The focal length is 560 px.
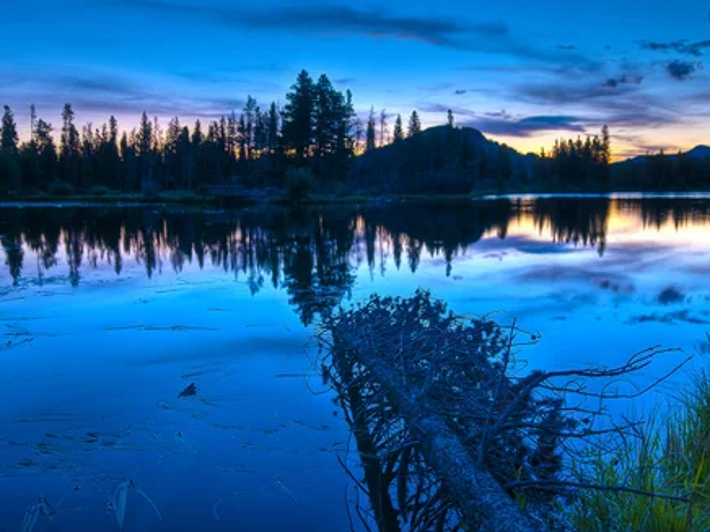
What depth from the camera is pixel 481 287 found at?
15.6 meters

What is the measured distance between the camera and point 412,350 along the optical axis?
301 inches

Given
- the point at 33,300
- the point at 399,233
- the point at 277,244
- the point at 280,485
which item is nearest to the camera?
the point at 280,485

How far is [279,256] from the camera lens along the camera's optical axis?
69.7ft

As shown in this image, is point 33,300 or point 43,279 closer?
point 33,300

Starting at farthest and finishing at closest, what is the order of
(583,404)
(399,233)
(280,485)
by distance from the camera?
(399,233), (583,404), (280,485)

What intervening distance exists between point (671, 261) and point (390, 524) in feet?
62.5

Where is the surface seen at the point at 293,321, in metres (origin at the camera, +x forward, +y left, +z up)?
(11.73, 1.29, -1.16)

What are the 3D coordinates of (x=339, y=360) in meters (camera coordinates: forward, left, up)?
(8.86, 0.25, -1.49)

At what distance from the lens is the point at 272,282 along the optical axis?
16.1 metres

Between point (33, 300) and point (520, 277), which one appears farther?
point (520, 277)

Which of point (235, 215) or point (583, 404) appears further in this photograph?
point (235, 215)

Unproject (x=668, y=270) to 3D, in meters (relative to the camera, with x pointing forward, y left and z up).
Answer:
(18.05, -9.94, -0.14)

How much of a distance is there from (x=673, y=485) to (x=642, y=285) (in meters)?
12.6

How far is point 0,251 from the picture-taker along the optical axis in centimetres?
2205

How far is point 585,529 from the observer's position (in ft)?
13.6

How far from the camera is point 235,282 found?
16.1 metres

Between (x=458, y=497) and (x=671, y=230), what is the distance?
3342 centimetres

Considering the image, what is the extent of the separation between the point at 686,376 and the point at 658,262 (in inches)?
522

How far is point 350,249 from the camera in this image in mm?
24213

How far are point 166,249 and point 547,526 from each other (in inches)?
848

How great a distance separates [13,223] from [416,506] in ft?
127

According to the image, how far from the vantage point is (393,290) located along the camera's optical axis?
14982 millimetres
